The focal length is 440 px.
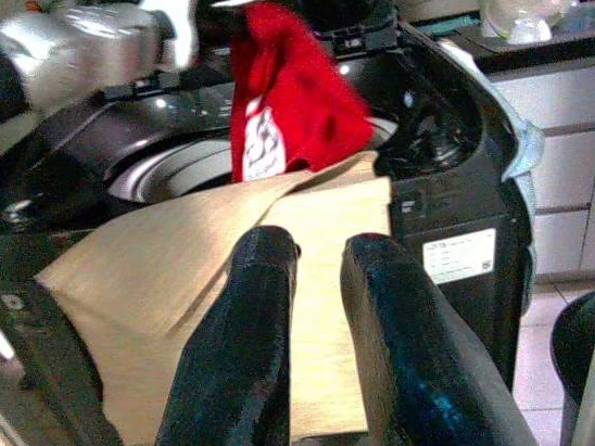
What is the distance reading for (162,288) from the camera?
0.393 m

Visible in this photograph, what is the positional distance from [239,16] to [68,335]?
1.234ft

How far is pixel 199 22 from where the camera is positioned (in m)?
0.385

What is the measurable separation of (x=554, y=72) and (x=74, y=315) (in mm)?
814

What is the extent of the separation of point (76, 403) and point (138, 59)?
413 mm

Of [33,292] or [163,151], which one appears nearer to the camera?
[33,292]

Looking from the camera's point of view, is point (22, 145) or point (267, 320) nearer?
point (267, 320)

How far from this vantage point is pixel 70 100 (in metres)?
0.331

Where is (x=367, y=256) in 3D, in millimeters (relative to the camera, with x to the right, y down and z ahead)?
(14, 6, 86)

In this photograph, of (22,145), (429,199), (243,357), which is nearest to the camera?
(243,357)

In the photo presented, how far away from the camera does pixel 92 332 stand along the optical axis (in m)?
0.429

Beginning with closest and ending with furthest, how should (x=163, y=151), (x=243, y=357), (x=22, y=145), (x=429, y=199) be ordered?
(x=243, y=357) < (x=429, y=199) < (x=22, y=145) < (x=163, y=151)

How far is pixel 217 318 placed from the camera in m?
0.069

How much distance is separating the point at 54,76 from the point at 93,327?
0.240 m

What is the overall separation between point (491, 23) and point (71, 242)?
4.055 feet

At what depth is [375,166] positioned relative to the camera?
41.2 centimetres

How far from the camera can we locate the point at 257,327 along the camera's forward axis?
0.063 meters

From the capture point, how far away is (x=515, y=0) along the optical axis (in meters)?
1.124

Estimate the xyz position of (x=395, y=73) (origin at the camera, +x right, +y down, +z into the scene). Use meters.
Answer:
(0.137, -0.210, 0.609)

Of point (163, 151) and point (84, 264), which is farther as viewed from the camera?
point (163, 151)

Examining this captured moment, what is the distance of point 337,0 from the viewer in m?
0.597

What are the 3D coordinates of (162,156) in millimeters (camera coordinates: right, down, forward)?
(-236, -116, 754)

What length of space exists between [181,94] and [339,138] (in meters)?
0.415
